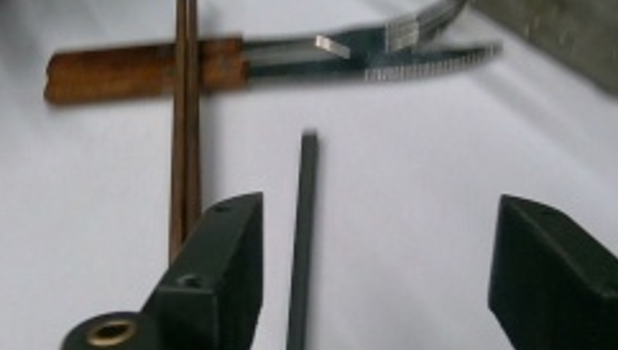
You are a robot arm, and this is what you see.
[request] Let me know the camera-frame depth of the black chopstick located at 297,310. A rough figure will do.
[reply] around 7 in
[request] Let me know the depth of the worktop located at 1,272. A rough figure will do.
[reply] around 8 in
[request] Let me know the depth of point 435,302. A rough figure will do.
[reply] around 7 in
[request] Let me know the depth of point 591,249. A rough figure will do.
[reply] around 3 in
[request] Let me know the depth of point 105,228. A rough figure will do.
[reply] around 8 in
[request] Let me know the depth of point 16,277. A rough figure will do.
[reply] around 8 in
